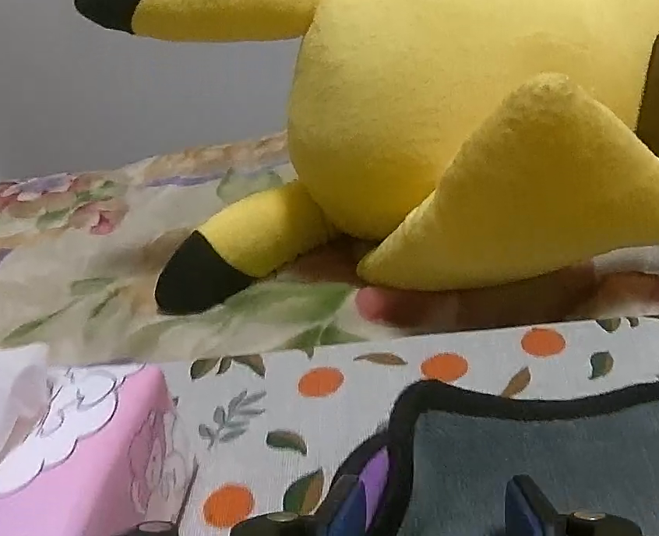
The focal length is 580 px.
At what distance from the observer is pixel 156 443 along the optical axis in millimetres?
191

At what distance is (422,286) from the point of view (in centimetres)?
32.2

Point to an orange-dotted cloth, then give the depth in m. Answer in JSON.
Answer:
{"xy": [512, 354], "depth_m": 0.254}

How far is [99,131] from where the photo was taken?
1457 millimetres

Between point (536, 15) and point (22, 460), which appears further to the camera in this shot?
point (536, 15)

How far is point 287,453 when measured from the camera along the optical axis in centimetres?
22.6

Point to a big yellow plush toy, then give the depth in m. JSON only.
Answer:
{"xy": [559, 113], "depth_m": 0.222}

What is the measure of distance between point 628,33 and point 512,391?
0.232 meters

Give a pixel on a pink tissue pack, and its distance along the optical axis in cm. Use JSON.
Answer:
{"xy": [45, 463], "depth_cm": 15.7}

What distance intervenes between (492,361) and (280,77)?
1.247 m

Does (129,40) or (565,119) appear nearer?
(565,119)

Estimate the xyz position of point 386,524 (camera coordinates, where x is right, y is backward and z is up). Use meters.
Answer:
(0.016, -0.161, -0.076)

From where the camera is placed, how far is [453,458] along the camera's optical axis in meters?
0.189

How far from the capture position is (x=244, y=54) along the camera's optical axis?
1.350 m

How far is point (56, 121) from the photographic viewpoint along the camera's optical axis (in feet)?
4.746

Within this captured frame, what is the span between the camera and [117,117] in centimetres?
143.7

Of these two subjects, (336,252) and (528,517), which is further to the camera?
(336,252)

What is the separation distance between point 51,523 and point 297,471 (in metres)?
0.104

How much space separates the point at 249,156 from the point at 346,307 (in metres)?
0.359

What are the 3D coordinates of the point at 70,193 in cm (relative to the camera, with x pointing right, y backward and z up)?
(-30.5, -63.0, 9.4)
